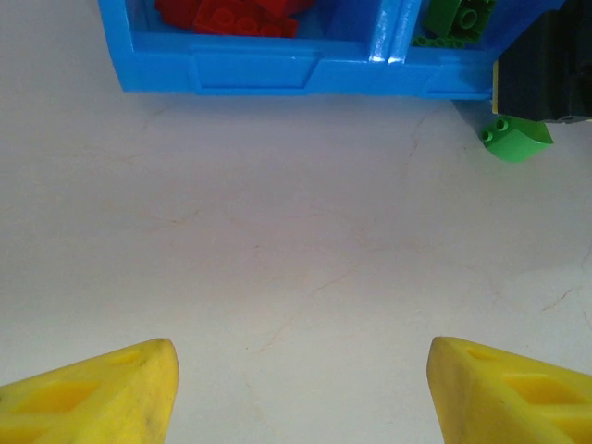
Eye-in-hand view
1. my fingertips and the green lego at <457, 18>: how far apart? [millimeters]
294
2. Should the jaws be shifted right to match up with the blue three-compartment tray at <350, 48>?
yes
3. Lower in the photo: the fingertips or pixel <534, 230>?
the fingertips
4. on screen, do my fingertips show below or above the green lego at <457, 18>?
below
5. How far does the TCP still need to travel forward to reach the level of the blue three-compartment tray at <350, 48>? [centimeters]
15.4
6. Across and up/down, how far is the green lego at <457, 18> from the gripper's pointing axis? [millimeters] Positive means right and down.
[121, -93]
